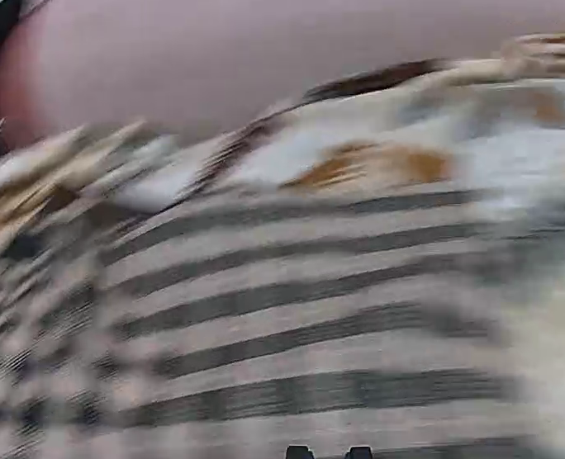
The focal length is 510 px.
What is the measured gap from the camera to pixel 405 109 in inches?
16.55

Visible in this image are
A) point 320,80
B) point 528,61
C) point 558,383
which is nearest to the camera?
point 558,383

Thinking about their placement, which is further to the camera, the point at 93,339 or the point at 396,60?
the point at 396,60

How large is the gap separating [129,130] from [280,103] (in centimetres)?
16.2

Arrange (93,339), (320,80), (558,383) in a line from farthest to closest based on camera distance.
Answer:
1. (320,80)
2. (93,339)
3. (558,383)

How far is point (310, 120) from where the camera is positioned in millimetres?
452

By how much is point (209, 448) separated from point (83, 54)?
479 millimetres

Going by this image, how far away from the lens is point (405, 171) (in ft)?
1.144

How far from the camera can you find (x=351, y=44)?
1.525 ft

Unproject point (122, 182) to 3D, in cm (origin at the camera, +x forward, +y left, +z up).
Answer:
(47.2, 15.3, 4.9)

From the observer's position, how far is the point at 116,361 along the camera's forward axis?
219 millimetres

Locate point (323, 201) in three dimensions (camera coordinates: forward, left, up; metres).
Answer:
(0.267, -0.021, 0.015)

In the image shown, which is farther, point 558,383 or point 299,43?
point 299,43

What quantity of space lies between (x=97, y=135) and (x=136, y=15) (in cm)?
13.7

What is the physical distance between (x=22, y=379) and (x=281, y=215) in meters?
0.157

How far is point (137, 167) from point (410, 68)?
0.279 meters

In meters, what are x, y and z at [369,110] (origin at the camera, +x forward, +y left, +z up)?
(0.435, -0.074, 0.107)

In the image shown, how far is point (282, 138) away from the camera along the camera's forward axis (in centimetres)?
44.4

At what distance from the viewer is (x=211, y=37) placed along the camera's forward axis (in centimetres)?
48.5

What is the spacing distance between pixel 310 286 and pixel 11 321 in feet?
0.581

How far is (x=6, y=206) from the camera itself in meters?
0.489

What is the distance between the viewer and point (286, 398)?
0.596 feet

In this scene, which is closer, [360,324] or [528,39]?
[360,324]
